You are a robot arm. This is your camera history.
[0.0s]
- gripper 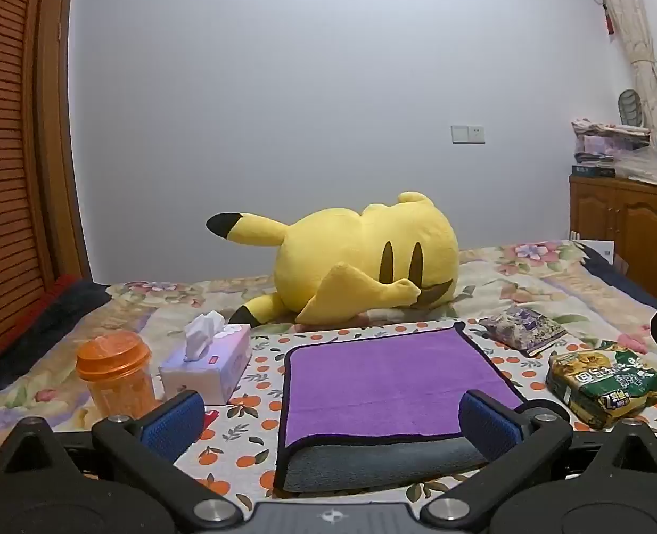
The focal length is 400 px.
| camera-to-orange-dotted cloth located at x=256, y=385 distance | 532 millimetres |
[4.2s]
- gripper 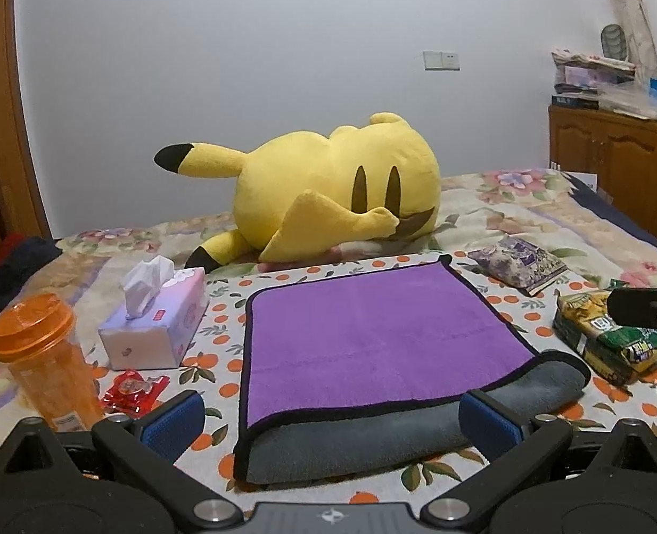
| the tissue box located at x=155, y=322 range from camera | 390 millimetres |
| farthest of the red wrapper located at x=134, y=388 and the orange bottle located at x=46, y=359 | The red wrapper |
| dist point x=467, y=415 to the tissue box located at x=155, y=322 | 352 millimetres |
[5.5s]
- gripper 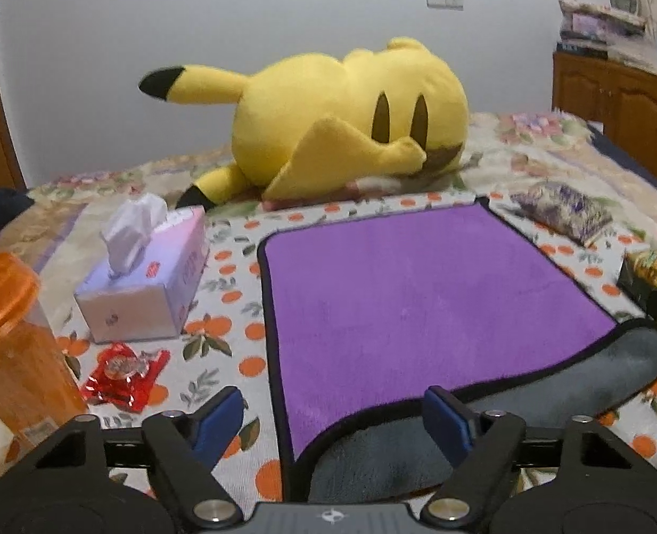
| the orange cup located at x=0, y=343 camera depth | 150 millimetres |
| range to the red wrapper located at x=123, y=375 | 262 millimetres |
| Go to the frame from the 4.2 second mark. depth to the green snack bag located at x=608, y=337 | 310 millimetres |
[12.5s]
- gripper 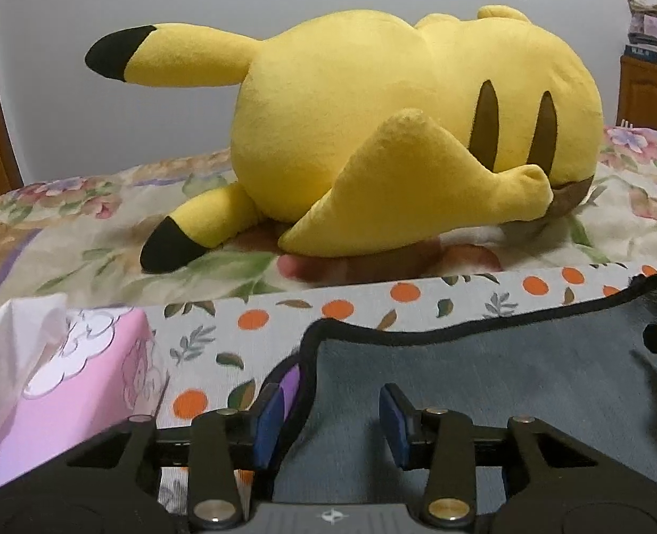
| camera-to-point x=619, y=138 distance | 631 millimetres |
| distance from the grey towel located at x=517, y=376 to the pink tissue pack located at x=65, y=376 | 222 millimetres |
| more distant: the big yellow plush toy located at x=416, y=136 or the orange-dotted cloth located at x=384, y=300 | The orange-dotted cloth |
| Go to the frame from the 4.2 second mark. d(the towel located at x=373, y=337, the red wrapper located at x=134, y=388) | 258 millimetres |
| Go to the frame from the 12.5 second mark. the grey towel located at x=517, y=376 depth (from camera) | 187 millimetres |
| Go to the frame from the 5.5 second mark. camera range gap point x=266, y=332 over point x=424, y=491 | 124 millimetres |
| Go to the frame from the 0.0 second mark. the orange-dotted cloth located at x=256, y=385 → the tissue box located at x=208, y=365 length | 85 millimetres |
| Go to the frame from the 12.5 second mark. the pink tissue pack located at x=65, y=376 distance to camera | 142 millimetres |
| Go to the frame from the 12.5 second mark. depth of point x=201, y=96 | 1256 millimetres |
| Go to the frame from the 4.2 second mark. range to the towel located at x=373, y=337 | 419 millimetres |
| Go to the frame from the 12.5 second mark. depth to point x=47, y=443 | 113 millimetres |
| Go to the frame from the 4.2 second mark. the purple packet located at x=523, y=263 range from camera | 507 millimetres |
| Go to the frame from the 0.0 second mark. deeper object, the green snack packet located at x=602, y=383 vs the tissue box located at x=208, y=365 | The tissue box |
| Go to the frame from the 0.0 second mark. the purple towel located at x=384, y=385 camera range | 497 millimetres |
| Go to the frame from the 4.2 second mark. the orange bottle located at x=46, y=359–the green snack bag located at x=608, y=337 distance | 495 millimetres |
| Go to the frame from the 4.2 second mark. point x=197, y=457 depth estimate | 286 millimetres |
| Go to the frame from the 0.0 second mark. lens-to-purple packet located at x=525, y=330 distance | 567 millimetres |
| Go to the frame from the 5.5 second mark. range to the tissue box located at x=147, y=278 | 296 millimetres |
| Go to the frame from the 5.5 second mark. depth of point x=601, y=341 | 248 millimetres |
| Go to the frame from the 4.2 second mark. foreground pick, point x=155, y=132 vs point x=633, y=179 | Point x=633, y=179 |
